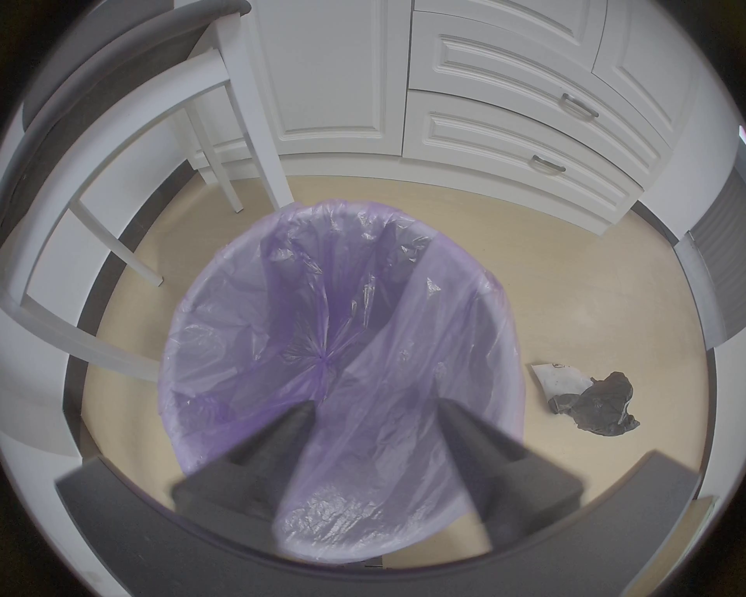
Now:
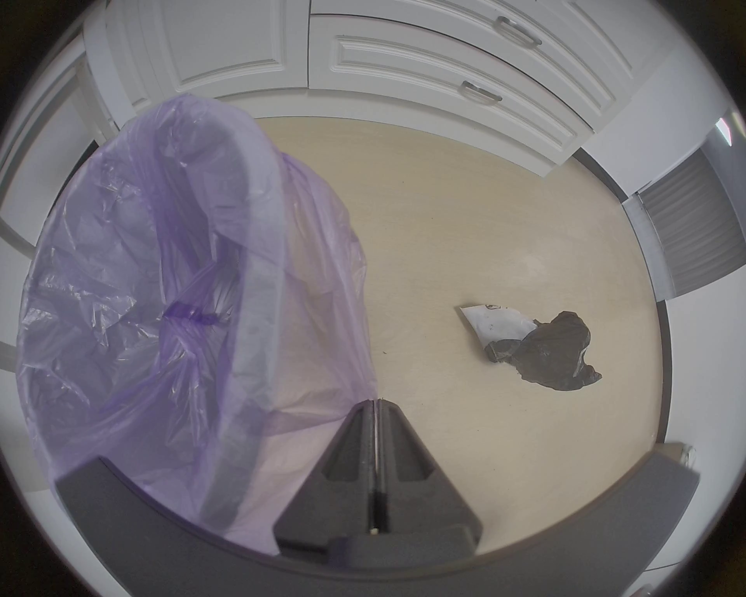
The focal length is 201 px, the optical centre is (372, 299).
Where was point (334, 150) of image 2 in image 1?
[425, 216]
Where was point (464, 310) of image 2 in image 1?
[534, 368]
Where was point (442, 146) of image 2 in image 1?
[513, 212]
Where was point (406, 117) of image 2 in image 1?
[482, 185]
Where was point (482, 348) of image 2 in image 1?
[546, 401]
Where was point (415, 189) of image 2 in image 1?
[494, 257]
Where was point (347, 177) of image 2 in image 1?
hidden
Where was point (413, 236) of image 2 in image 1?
hidden
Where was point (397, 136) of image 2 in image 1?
[475, 203]
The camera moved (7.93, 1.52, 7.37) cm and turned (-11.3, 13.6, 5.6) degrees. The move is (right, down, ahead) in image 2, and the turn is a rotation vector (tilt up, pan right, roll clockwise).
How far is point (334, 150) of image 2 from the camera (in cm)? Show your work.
Match in image 1: (425, 216)
Lens distortion: too large to triangulate
Estimated depth: about 37.5 cm
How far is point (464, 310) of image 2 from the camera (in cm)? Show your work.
Match in image 1: (534, 368)
Lens distortion: too large to triangulate
Estimated depth: about 30.5 cm
